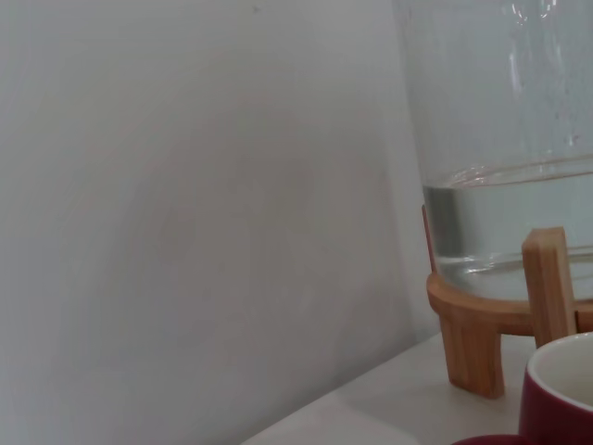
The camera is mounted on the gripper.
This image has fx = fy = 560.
**Question:** Quick sanity check: the spot at pixel <57, 251> more than 400 millimeters out from the camera? Write 1 for yes and 0 for no.
**Answer:** 0

**Question:** 600 millimeters: is the spot at pixel <560, 129> farther than that from the camera? Write 1 for yes and 0 for no.
**Answer:** 0

**Question:** Estimate the distance between the camera and the spot at pixel <113, 427>.
**Answer:** 363 millimeters

**Question:** Report the depth value at the spot at pixel <493, 46>.
**Answer:** 281 millimeters

